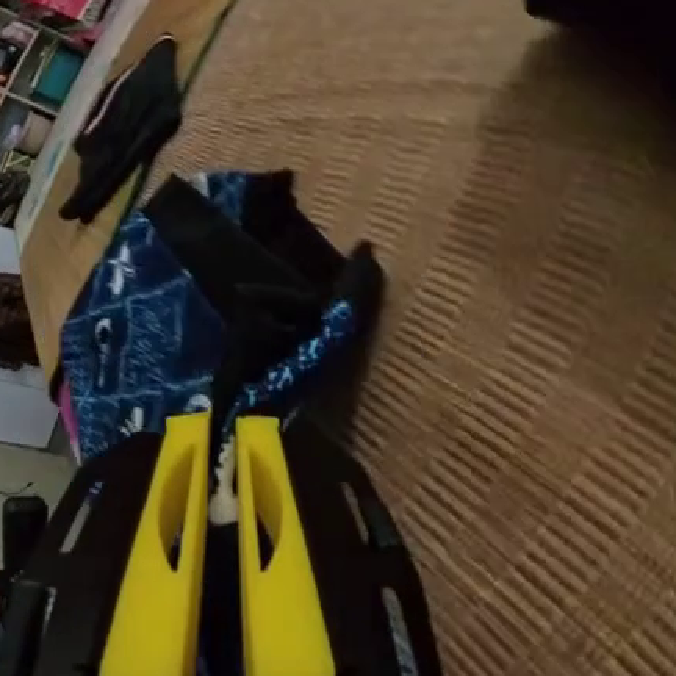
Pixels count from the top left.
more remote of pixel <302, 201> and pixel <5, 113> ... Pixel <5, 113>
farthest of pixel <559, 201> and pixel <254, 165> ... Pixel <254, 165>
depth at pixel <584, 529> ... 0.165 meters
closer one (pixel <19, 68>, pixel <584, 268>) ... Pixel <584, 268>
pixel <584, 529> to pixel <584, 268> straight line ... 0.113 meters
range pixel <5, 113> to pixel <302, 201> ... 2.910 meters
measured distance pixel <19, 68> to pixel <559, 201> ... 3.086 meters
